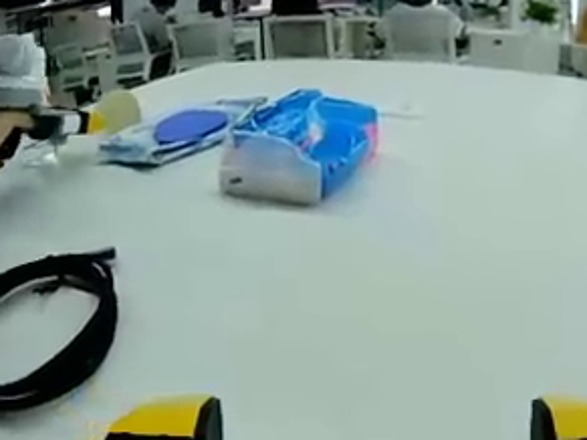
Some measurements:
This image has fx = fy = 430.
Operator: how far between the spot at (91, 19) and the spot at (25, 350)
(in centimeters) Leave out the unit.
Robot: 606.8
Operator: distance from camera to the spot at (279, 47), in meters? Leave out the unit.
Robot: 2.725
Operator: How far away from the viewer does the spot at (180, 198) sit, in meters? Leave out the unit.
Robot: 0.377
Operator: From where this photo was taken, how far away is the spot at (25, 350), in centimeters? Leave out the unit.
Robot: 20.6
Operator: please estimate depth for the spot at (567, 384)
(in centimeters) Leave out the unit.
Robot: 15.2
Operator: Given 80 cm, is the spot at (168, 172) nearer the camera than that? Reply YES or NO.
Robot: YES.
